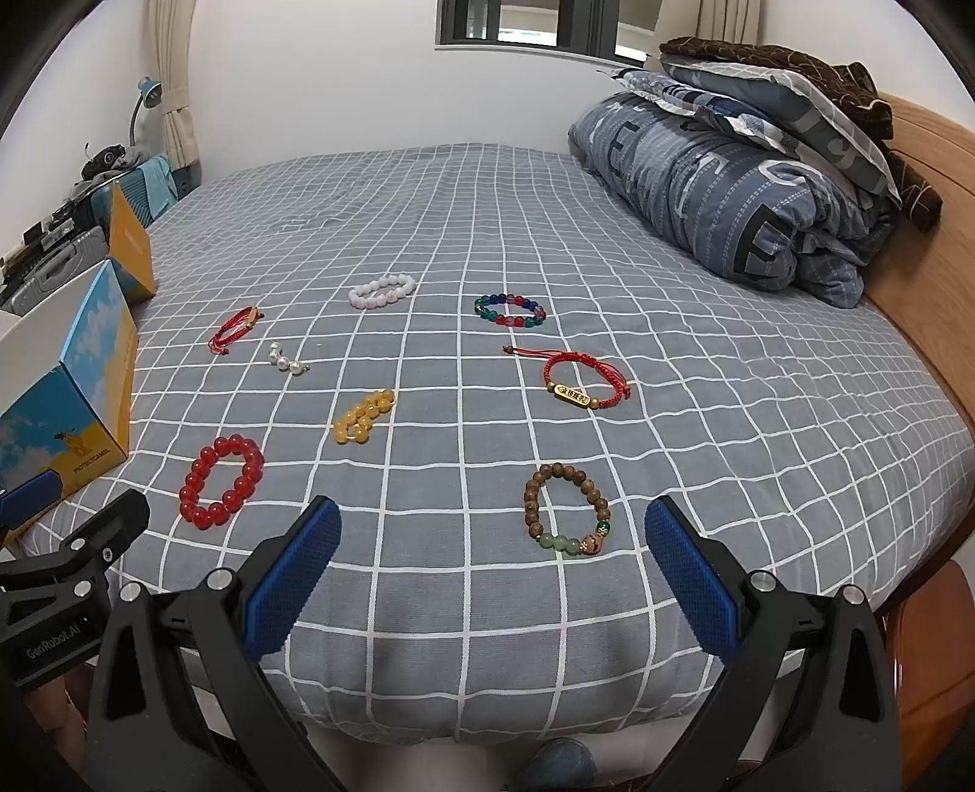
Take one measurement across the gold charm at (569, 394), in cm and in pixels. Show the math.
Physical span ≈ 3.3 cm
Endpoints: (551, 388), (590, 402)
Span in pixels = sqrt((590 - 551)^2 + (402 - 388)^2) = 41 px
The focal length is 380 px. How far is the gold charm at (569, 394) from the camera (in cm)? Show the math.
Distance from the camera = focal length * physical span / span in pixels = 380 * 3.3 / 41 = 30.6 cm
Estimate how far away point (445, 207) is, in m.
0.71
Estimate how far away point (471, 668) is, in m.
0.15
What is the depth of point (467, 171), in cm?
89.2
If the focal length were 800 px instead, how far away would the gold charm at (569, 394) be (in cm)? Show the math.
Distance from the camera = focal length * physical span / span in pixels = 800 * 3.3 / 41 = 64.4 cm
